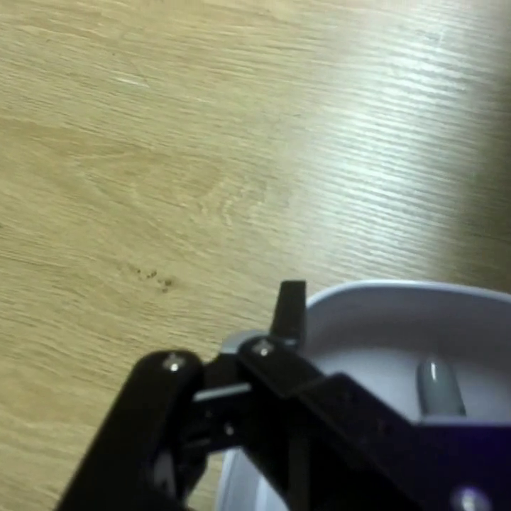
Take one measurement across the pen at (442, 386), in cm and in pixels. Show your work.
True span: about 2.0 cm
Endpoints: (417, 394), (457, 383)
Apparent span = sqrt((457 - 417)^2 + (394 - 383)^2) = 41 px
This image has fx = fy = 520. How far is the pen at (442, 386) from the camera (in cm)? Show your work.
Distance from the camera = focal length * true span / apparent span = 520 * 2.0 / 41 = 25.4 cm
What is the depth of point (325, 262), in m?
0.286
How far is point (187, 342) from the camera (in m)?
0.277
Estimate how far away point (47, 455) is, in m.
0.264
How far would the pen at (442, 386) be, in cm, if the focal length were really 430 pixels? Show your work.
Distance from the camera = focal length * true span / apparent span = 430 * 2.0 / 41 = 21.0 cm
